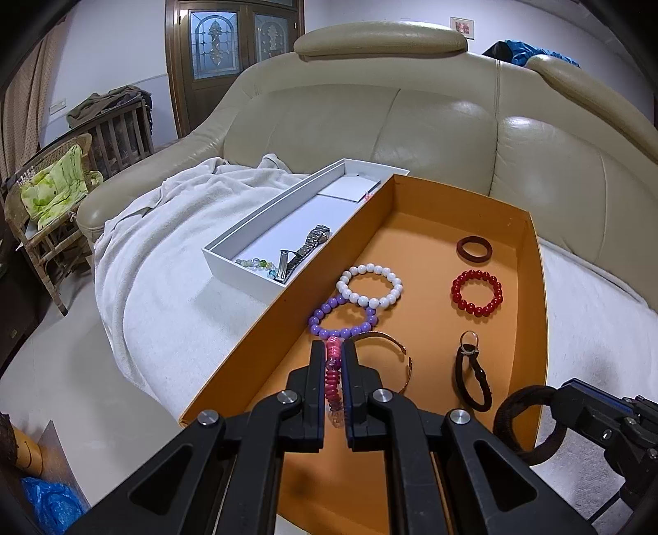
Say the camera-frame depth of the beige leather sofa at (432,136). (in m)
0.405 meters.
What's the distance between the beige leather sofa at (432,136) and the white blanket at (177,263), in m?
0.499 meters.
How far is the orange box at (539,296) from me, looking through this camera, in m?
0.165 meters.
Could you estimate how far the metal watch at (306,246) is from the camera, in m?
0.300 meters.
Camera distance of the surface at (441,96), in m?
0.425 meters.
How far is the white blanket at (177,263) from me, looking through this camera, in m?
0.311 meters.
